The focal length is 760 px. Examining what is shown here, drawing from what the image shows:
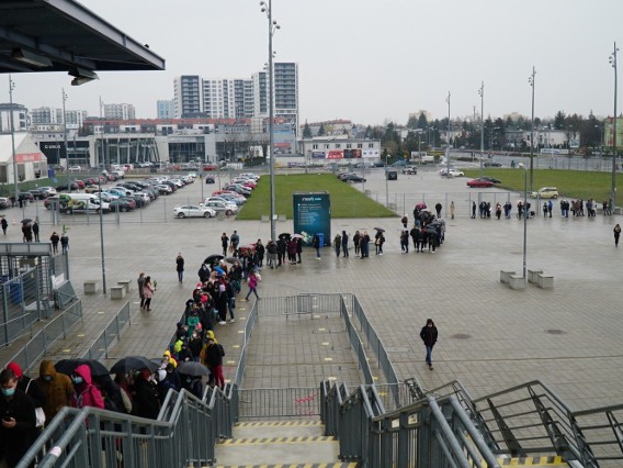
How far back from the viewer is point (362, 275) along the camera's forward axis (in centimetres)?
2738

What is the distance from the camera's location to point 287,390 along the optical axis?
13959 millimetres

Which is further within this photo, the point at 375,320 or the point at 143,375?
the point at 375,320

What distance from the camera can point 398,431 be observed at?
19.9ft

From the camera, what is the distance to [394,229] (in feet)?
134

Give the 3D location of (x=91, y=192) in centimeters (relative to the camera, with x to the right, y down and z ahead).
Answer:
(-1865, -349, 6398)

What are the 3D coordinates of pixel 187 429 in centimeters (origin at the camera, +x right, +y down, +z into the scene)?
(-130, 204, 789)

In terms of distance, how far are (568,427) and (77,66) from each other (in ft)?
44.0

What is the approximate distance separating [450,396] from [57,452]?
2364 millimetres

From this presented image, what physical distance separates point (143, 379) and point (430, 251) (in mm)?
25670

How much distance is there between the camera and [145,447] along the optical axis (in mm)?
6240

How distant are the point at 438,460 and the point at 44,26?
11066mm

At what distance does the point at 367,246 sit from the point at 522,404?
58.3 ft

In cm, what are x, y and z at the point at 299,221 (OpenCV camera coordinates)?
(-52, -56, 3387)

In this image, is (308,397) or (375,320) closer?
(308,397)

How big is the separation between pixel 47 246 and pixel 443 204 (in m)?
37.8

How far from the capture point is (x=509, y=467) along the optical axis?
630cm

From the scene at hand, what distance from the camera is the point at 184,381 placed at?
36.8ft

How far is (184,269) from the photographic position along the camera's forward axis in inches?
1142

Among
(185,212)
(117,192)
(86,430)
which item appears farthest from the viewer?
(117,192)

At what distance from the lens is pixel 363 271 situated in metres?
28.1

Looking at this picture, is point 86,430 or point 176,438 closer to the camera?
point 86,430

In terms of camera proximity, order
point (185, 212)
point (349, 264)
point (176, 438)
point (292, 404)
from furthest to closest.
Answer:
point (185, 212), point (349, 264), point (292, 404), point (176, 438)
